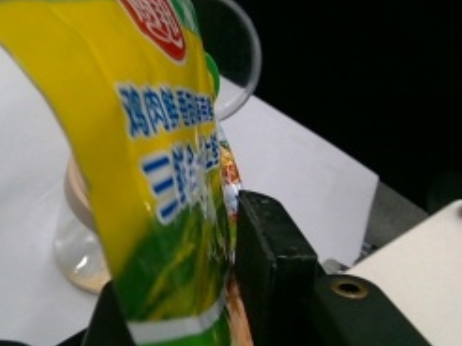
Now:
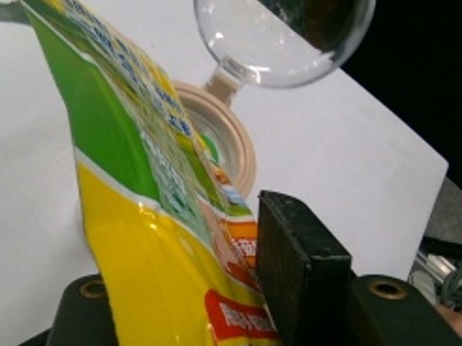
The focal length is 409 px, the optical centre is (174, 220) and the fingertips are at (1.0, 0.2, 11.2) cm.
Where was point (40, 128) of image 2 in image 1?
[15, 183]
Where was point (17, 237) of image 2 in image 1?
[3, 276]
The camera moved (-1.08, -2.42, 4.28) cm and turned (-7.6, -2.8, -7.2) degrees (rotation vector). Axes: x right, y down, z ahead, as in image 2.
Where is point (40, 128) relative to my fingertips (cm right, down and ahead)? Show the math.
Same point in image 1: (15, 183)
Lens distortion: small
With the camera's turn undone = (15, 183) rotated by (7.6, 2.8, 7.2) degrees = (43, 110)
Parallax in y = 110 − 128 = -18 px
Pixels from centre = 110 − 220 = -110 px
Depth = (focal length × move down − pixels from centre × move ahead) / parallax = (409 × (-2.42) − (-110) × 4.28) / (-18) = (-989.78 − (-470.8)) / (-18) = -518.98 / (-18) = 28.8 cm
Right of the camera = (x − centre x) × depth / focal length = (40 − 174) × 28.8 / 409 = -9.4 cm
Down from the camera = (y − centre y) × depth / focal length = (128 − 220) × 28.8 / 409 = -6.5 cm
From the fingertips = (right, down, depth) − fingertips = (-9.4, -6.5, 28.8) − (1.0, 0.2, 11.2) = (-10.4, -6.7, 17.6) cm
Between the fingers? no
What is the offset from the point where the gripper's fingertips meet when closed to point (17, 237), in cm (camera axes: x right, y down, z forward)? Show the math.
Same point in image 1: (3, 276)
Lens distortion: small
With the camera's turn undone = (3, 276) rotated by (7.6, 2.8, 7.2) degrees = (25, 201)
Parallax in y = 201 − 237 = -36 px
Pixels from centre = 201 − 220 = -19 px
Depth = (focal length × move down − pixels from centre × move ahead) / parallax = (409 × (-2.42) − (-19) × 4.28) / (-36) = (-989.78 − (-81.32)) / (-36) = -908.46 / (-36) = 25.2 cm
Right of the camera = (x − centre x) × depth / focal length = (17 − 174) × 25.2 / 409 = -9.7 cm
Down from the camera = (y − centre y) × depth / focal length = (237 − 220) × 25.2 / 409 = 1.0 cm
From the fingertips = (right, down, depth) − fingertips = (-9.7, 1.0, 25.2) − (1.0, 0.2, 11.2) = (-10.7, 0.8, 14.0) cm
Between the fingers? no
